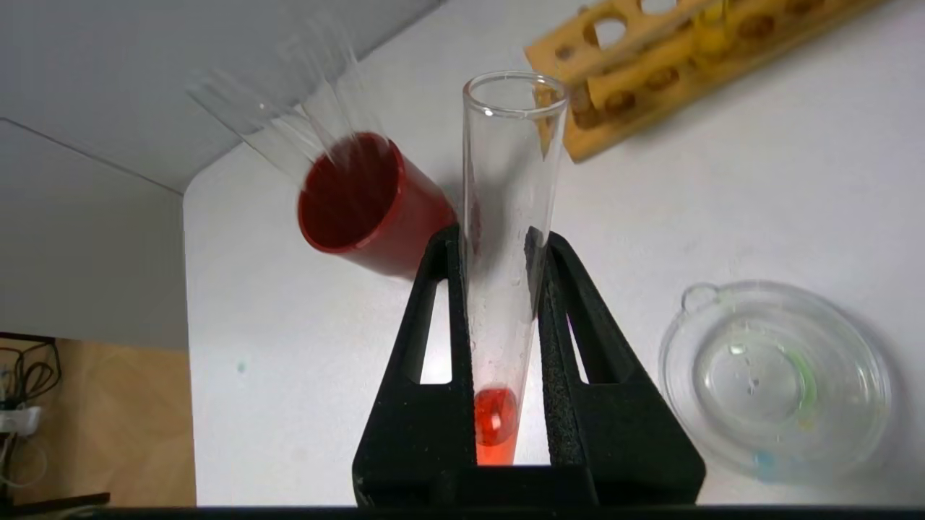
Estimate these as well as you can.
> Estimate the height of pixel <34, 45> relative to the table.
17.8 cm.
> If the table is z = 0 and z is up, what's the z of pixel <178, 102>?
7.4 cm.
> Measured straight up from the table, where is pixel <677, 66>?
2.0 cm.
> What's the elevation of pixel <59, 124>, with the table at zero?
12.5 cm.
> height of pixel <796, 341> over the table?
0.0 cm.
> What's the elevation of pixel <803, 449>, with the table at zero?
0.0 cm.
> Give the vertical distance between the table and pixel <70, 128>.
11.7 cm.
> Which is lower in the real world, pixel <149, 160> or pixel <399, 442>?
Pixel <149, 160>.
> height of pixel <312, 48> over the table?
3.9 cm.
